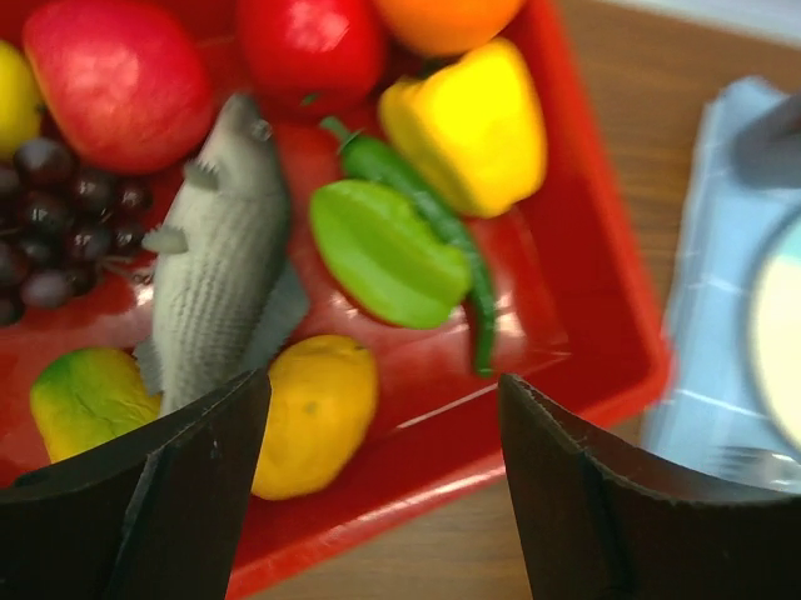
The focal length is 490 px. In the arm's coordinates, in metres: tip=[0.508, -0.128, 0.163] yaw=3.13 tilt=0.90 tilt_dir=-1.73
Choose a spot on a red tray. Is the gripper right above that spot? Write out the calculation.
Red tray: at (413, 481)
Where the gripper would land: (356, 361)
Offset right in the picture ~ 0.027 m
Offset up in the picture ~ -0.057 m
Picture right, in the arm's axes = (cos(yaw), sin(yaw)) = (cos(3.13), sin(3.13)) = (-1.000, 0.012)
Picture up, in the arm's axes = (-sin(yaw), cos(yaw)) = (-0.012, -1.000)
Move = offset right * picture right + offset up * picture up = 0.027 * (-1.000, 0.012) + (-0.057) * (-0.012, -1.000) = (-0.026, 0.057) m
New position = tip + move = (0.508, -0.128) + (-0.026, 0.057) = (0.482, -0.071) m
Distance to move = sqrt((-0.026)**2 + 0.057**2) = 0.063 m
Lined up (within 0.02 m)? 0.063 >= 0.02, so no
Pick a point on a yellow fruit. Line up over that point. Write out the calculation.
Yellow fruit: at (314, 408)
Where the gripper would land: (356, 361)
Offset right in the picture ~ -0.020 m
Offset up in the picture ~ -0.020 m
Picture right, in the arm's axes = (cos(yaw), sin(yaw)) = (cos(3.13), sin(3.13)) = (-1.000, 0.012)
Picture up, in the arm's axes = (-sin(yaw), cos(yaw)) = (-0.012, -1.000)
Move = offset right * picture right + offset up * picture up = -0.020 * (-1.000, 0.012) + (-0.020) * (-0.012, -1.000) = (0.020, 0.020) m
New position = tip + move = (0.508, -0.128) + (0.020, 0.020) = (0.528, -0.108) m
Distance to move = sqrt(0.020**2 + 0.020**2) = 0.028 m
Lined up before moving (within 0.02 m)? 0.028 >= 0.02, so no
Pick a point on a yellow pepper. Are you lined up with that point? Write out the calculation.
Yellow pepper: at (471, 126)
Where the gripper would land: (356, 361)
Offset right in the picture ~ 0.057 m
Offset up in the picture ~ 0.118 m
Picture right, in the arm's axes = (cos(yaw), sin(yaw)) = (cos(3.13), sin(3.13)) = (-1.000, 0.012)
Picture up, in the arm's axes = (-sin(yaw), cos(yaw)) = (-0.012, -1.000)
Move = offset right * picture right + offset up * picture up = 0.057 * (-1.000, 0.012) + 0.118 * (-0.012, -1.000) = (-0.058, -0.117) m
New position = tip + move = (0.508, -0.128) + (-0.058, -0.117) = (0.450, -0.245) m
Distance to move = sqrt((-0.058)**2 + (-0.117)**2) = 0.131 m
Lined up (within 0.02 m)? 0.131 >= 0.02, so no
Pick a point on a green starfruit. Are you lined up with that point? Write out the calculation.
Green starfruit: at (382, 251)
Where the gripper would land: (356, 361)
Offset right in the picture ~ 0.013 m
Offset up in the picture ~ 0.055 m
Picture right, in the arm's axes = (cos(yaw), sin(yaw)) = (cos(3.13), sin(3.13)) = (-1.000, 0.012)
Picture up, in the arm's axes = (-sin(yaw), cos(yaw)) = (-0.012, -1.000)
Move = offset right * picture right + offset up * picture up = 0.013 * (-1.000, 0.012) + 0.055 * (-0.012, -1.000) = (-0.014, -0.055) m
New position = tip + move = (0.508, -0.128) + (-0.014, -0.055) = (0.494, -0.183) m
Distance to move = sqrt((-0.014)**2 + (-0.055)**2) = 0.057 m
Lined up (within 0.02 m)? 0.057 >= 0.02, so no
